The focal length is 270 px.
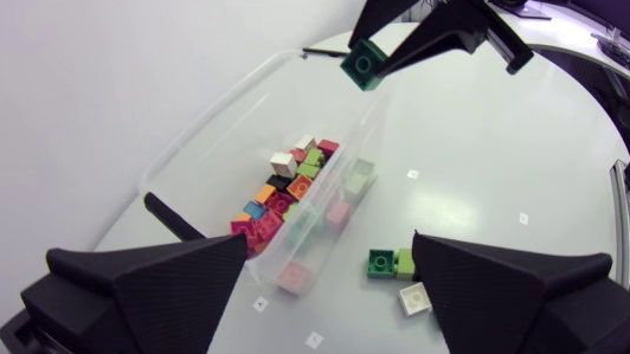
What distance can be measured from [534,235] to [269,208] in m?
0.396

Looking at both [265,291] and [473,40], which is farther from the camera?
[265,291]

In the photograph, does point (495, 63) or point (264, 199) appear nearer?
point (264, 199)

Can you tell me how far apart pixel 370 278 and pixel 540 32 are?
1241mm

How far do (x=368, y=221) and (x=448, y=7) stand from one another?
0.291m

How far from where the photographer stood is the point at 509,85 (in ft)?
1.665

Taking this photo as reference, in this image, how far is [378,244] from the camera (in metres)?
0.342

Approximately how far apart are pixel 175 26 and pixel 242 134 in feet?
1.091

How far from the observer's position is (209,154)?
30.4 cm

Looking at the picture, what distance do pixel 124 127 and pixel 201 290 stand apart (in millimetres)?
518

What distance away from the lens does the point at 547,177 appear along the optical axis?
34.0cm

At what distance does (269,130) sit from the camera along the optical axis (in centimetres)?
37.4

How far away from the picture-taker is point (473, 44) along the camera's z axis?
0.147 metres

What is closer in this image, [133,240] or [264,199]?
[264,199]

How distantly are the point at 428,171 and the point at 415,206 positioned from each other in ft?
0.235

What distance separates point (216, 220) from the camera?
1.108ft

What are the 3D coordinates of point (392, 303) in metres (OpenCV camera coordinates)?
(0.092, 0.154, 0.289)

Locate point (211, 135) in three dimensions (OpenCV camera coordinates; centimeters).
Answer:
(-12.3, -4.8, 30.0)

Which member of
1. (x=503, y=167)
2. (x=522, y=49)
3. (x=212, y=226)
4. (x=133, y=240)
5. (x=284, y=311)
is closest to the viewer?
(x=522, y=49)

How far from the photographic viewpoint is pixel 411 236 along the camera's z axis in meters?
0.340

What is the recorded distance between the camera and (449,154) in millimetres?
414

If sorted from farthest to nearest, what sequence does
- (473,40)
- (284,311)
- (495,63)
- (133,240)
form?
(495,63) > (133,240) > (284,311) > (473,40)

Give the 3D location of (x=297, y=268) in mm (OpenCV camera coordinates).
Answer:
(-18, 92, 261)
